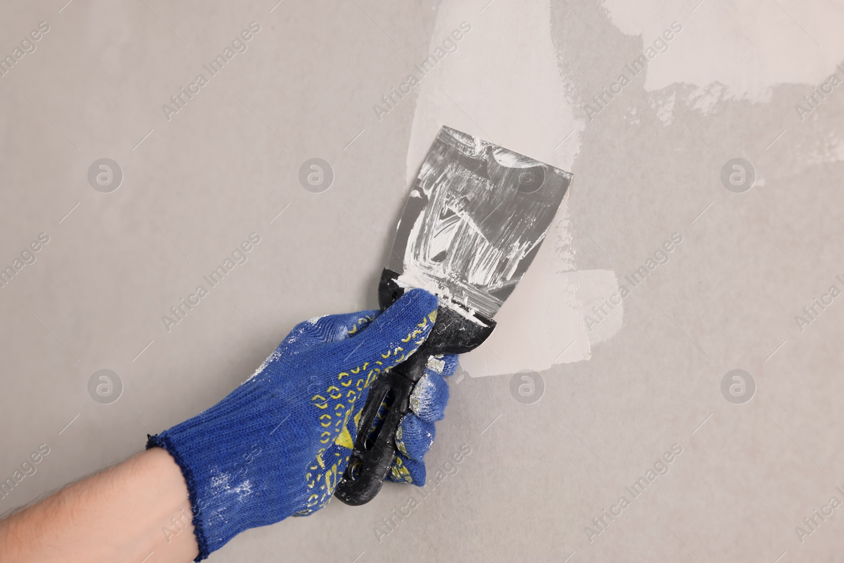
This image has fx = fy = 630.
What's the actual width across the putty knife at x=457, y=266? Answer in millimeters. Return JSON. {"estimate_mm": 73}
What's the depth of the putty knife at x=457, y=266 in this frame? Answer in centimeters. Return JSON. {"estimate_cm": 36.5}
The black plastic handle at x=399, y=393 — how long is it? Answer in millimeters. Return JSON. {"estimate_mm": 128}
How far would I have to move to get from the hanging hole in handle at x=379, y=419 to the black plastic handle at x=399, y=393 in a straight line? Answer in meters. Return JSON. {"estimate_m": 0.023}
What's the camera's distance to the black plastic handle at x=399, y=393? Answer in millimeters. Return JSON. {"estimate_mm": 363}
